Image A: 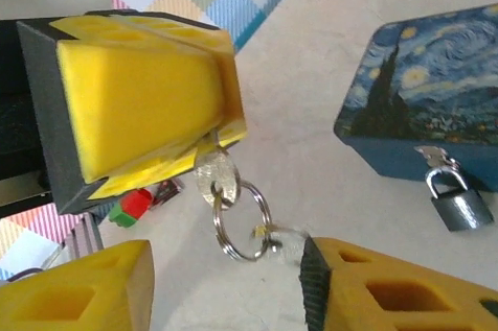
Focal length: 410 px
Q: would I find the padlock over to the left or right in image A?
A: right
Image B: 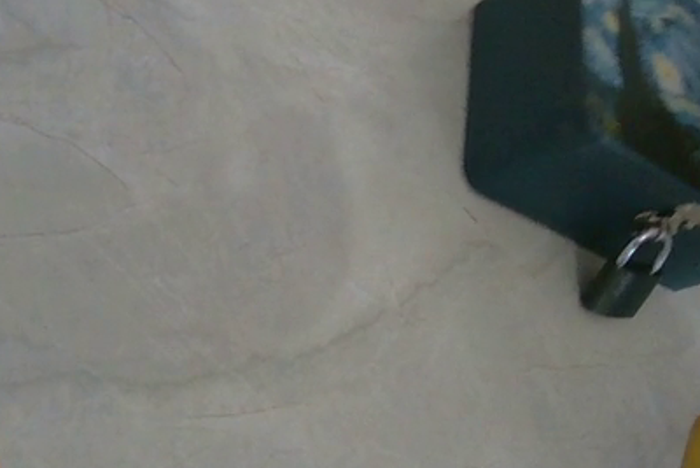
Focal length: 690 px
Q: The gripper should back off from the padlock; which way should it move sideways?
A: left
